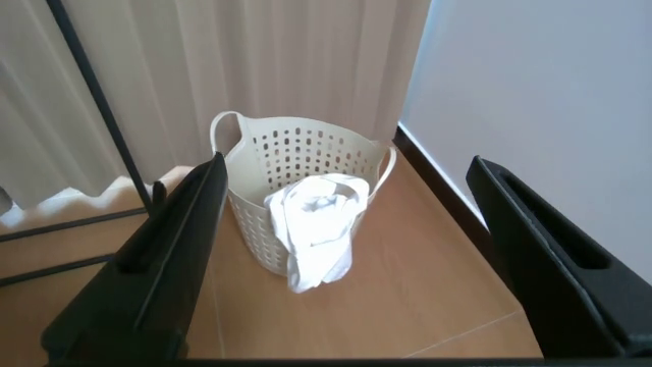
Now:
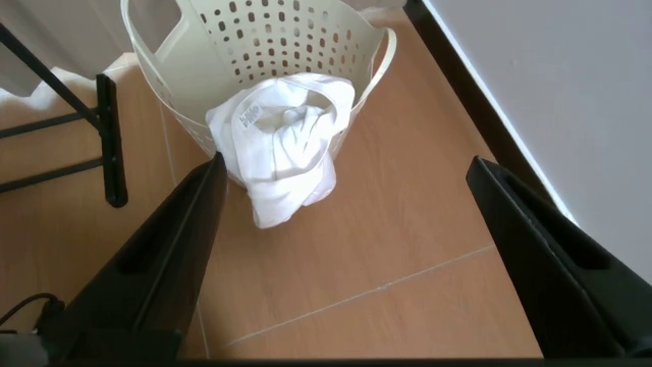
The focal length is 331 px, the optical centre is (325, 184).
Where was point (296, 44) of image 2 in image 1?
[317, 161]
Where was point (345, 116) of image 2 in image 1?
[364, 201]
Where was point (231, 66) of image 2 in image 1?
[266, 176]
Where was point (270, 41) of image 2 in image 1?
[297, 158]
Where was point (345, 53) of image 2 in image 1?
[356, 166]
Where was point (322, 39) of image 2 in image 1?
[338, 157]
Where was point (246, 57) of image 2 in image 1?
[278, 169]
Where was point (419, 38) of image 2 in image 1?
[407, 160]
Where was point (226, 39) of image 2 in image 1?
[267, 155]
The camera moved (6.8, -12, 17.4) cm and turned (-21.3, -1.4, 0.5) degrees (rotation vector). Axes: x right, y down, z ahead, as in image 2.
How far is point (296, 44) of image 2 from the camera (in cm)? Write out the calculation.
Match in image 1: (317, 161)
Lens distortion: small
Without the rotation = (317, 161) rotated by (21.3, 1.4, -0.5) degrees = (324, 28)
Shift in x = 324 - 296 = 28 px
Pixels from centre = 324 - 325 = -1 px
Depth = (focal length * move right - pixels from centre * move ahead) / shift = (331 * 6.8 - (-1) * 17.4) / 28 = (2250.8 - (-17.4)) / 28 = 2268.2 / 28 = 81.0 cm
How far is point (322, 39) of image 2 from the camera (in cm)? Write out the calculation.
Match in image 1: (338, 157)
Lens distortion: small
Without the rotation = (338, 157) rotated by (21.3, 1.4, -0.5) degrees = (347, 23)
Shift in x = 347 - 322 = 25 px
Pixels from centre = 347 - 325 = 22 px
Depth = (focal length * move right - pixels from centre * move ahead) / shift = (331 * 6.8 - 22 * 17.4) / 25 = (2250.8 - 382.8) / 25 = 1868 / 25 = 74.7 cm
